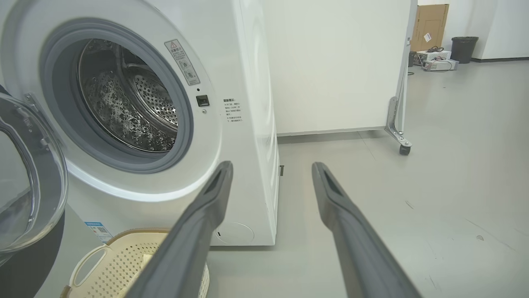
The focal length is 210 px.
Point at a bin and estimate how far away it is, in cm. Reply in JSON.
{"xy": [464, 47], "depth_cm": 215.2}
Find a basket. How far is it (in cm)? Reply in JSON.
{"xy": [120, 257], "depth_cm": 51.6}
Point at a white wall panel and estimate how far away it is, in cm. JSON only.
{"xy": [339, 62], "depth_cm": 86.1}
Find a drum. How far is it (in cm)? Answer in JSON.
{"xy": [128, 108], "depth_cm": 65.5}
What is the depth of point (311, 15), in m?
0.783
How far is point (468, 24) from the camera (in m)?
2.246
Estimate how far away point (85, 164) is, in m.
0.472
